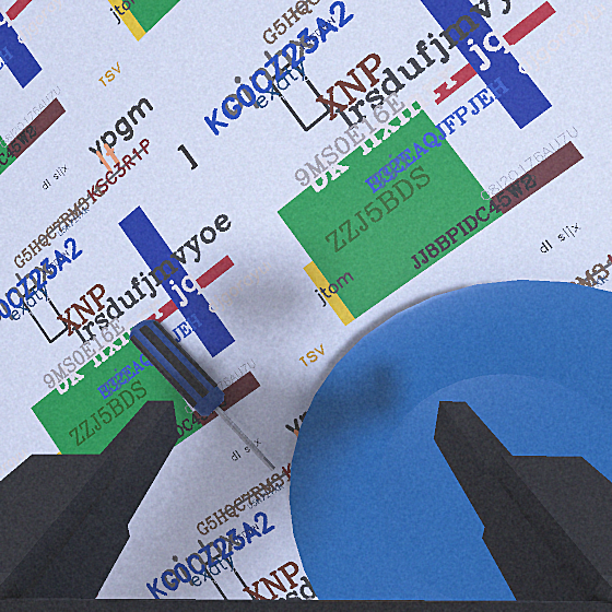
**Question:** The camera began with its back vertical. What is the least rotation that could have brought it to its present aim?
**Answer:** 82°.

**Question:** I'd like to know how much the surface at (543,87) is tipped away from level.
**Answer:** 0°.

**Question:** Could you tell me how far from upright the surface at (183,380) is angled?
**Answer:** 82°.

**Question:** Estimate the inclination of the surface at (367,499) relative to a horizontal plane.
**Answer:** 17°.

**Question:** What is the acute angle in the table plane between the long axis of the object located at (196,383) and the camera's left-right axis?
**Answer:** 45°.

